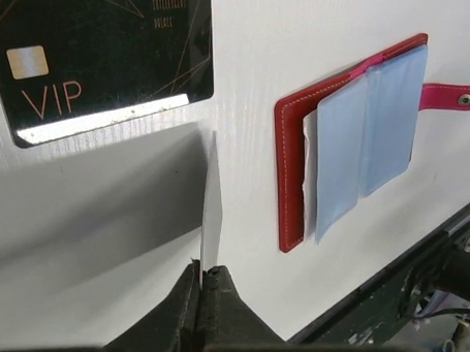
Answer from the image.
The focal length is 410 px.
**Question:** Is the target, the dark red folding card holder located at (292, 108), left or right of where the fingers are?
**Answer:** right

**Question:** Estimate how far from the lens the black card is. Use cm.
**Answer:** 13.6 centimeters

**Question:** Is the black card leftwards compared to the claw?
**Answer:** yes

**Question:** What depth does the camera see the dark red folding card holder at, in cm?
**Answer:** 21.6 centimeters

